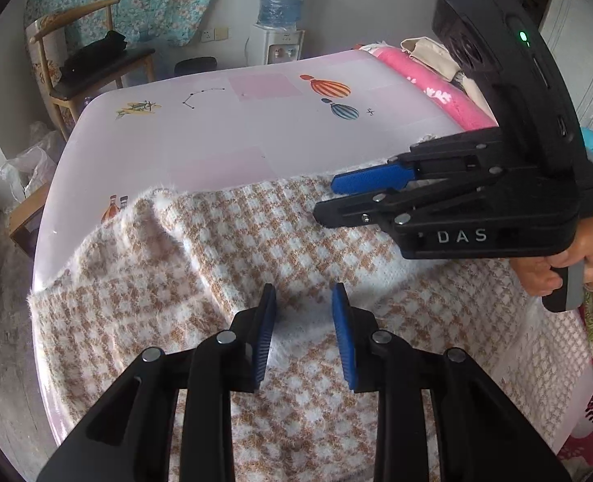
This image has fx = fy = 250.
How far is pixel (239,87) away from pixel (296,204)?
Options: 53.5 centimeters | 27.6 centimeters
27.6 centimeters
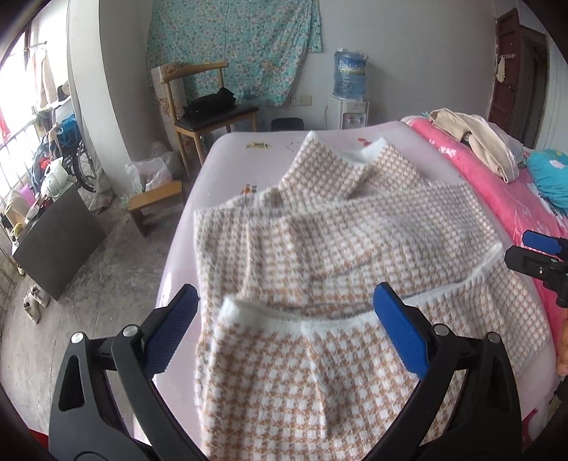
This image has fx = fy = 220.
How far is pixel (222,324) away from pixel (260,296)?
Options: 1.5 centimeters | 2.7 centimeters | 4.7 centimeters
4.7 centimeters
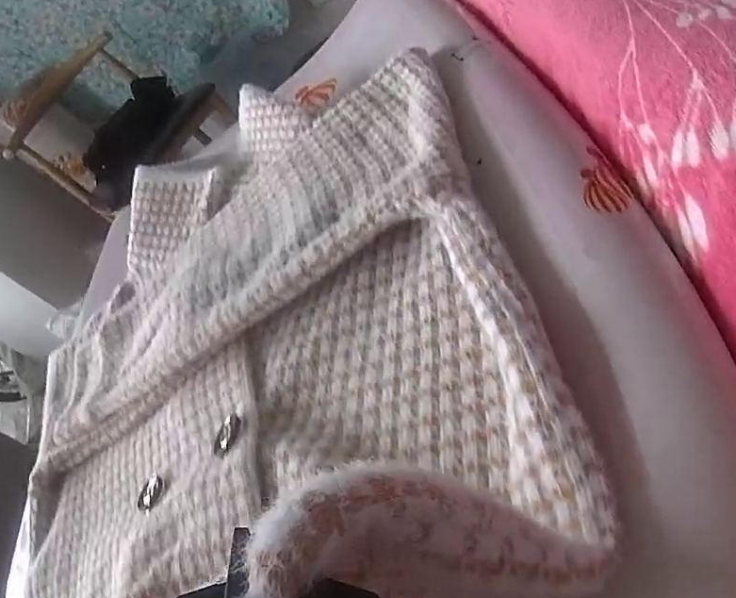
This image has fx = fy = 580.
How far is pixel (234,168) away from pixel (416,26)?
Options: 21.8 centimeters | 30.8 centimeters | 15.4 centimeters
21.8 centimeters
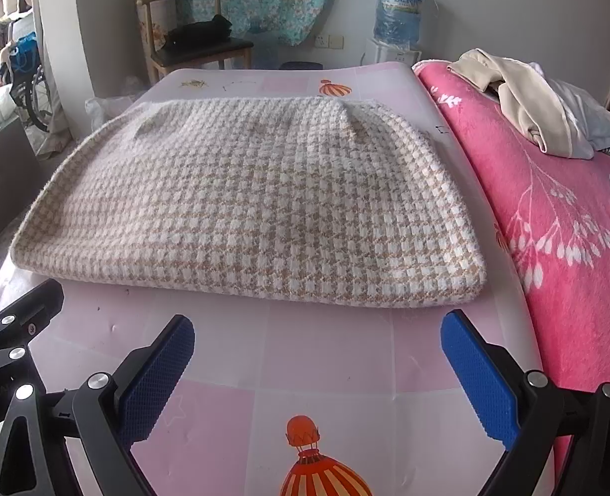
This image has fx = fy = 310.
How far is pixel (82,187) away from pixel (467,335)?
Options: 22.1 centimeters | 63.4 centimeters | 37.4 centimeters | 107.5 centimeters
37.4 centimeters
